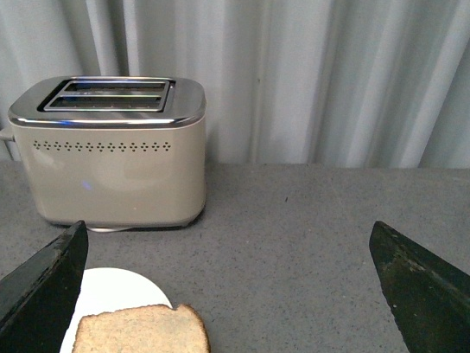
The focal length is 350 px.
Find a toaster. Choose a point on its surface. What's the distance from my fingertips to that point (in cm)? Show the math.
Where the fingertips would meet: pixel (221, 230), depth: about 10.0 cm
Toaster: pixel (111, 146), depth: about 41.4 cm
Forward = object depth - fingertip depth = 41.4 - 10.0 = 31.4 cm
Right of the fingertips: about -10.7 cm
Down from the fingertips: about -3.0 cm
Straight-line distance = sqrt(forward^2 + right^2 + down^2) = sqrt(31.4^2 + (-10.7)^2 + (-3.0)^2) = 33.3 cm
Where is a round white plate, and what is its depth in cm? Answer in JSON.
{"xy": [108, 289], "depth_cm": 40.7}
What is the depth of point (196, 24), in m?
0.573
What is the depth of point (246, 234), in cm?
49.0
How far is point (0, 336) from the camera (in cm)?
6.2
